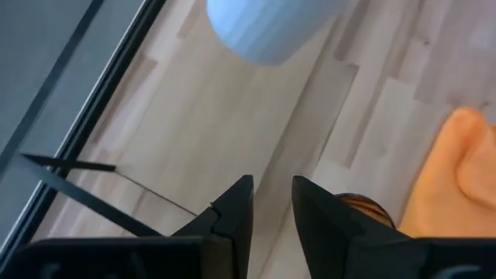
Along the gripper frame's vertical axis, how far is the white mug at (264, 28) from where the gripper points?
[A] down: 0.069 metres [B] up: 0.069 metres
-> B
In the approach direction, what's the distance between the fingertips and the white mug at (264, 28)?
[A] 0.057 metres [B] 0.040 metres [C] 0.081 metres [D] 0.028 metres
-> C
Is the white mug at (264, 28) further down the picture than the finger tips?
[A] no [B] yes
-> A
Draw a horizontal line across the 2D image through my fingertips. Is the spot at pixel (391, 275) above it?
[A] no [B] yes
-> A
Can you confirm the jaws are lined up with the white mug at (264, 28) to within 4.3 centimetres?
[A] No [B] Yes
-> A
